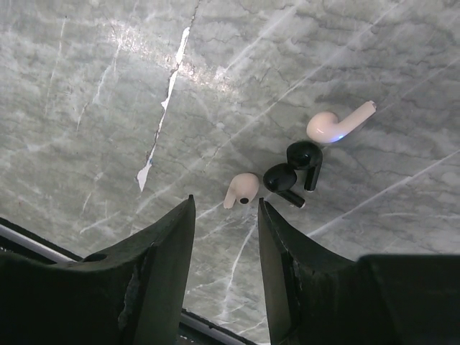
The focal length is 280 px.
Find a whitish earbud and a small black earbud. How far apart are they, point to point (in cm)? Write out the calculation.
Whitish earbud: pixel (243, 188), depth ≈ 16.2 cm
Small black earbud: pixel (304, 154), depth ≈ 14.7 cm
Gap in the image plane ≈ 3.6 cm
Depth gap = 16.2 − 14.7 = 1.5 cm
Straight-line distance = √(gap in the image plane² + depth gap²) = √(3.6² + 1.5²) = 3.9 cm
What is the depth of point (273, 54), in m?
0.134
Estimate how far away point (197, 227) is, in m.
0.199
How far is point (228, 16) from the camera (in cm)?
13.1
